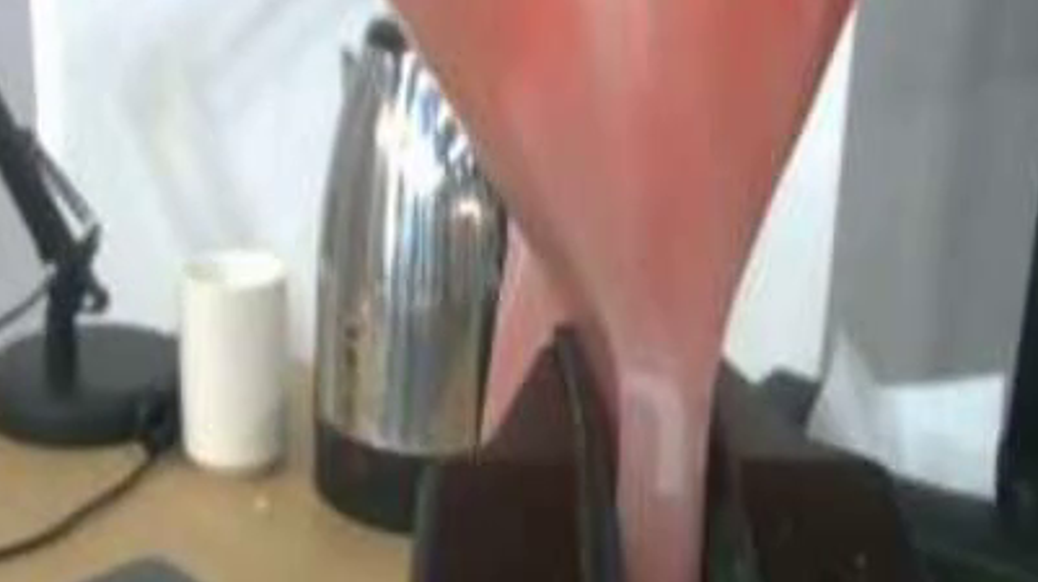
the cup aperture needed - 67 mm
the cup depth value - 786 mm
